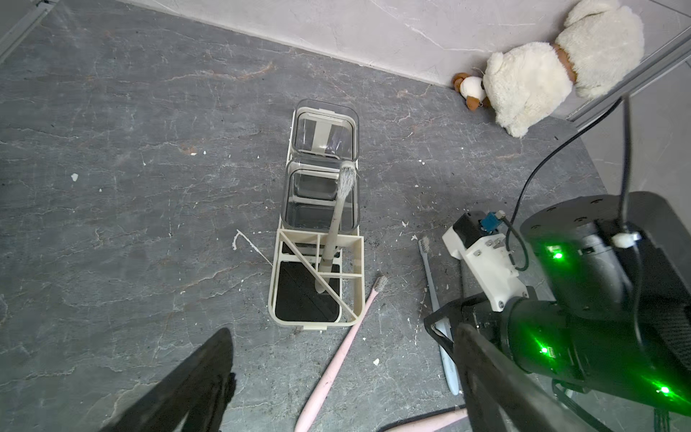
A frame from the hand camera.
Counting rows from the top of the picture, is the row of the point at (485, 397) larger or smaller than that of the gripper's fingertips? larger
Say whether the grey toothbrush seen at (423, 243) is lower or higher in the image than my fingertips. higher
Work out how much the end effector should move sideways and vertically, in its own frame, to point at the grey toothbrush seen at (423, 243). right: 119 millimetres and down: 124 millimetres
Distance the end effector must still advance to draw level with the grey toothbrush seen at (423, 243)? 241 millimetres
